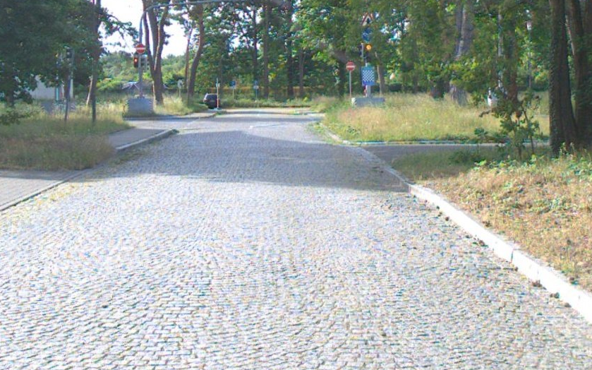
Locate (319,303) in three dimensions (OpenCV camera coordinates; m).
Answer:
(0.17, 0.83, 8.59)

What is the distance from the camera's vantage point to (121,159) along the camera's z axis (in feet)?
87.3

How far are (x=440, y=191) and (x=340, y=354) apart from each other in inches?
382

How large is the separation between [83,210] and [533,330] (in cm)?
901

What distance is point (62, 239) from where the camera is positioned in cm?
1242

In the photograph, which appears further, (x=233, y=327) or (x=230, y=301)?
(x=230, y=301)

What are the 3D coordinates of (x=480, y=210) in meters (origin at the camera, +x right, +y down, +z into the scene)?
(2.18, 0.28, 13.55)

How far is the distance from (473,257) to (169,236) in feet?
10.7

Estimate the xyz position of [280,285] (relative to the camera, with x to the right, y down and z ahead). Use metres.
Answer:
(-0.13, 0.76, 9.21)

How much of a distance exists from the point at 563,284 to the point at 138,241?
4758mm

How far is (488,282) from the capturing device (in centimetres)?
962

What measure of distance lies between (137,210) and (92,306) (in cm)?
697

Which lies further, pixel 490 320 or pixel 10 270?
pixel 10 270

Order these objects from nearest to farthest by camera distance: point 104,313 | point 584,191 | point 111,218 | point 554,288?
point 104,313
point 554,288
point 584,191
point 111,218

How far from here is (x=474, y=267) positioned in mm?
10282

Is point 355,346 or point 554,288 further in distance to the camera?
point 554,288

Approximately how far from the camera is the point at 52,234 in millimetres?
12952

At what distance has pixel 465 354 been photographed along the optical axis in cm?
690

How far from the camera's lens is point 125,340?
7.19m

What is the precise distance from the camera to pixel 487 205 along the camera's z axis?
13.9 metres

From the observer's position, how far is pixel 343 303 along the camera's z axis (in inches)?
332

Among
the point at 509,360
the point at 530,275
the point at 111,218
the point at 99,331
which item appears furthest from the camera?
the point at 111,218

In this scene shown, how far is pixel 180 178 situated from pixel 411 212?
23.5 feet
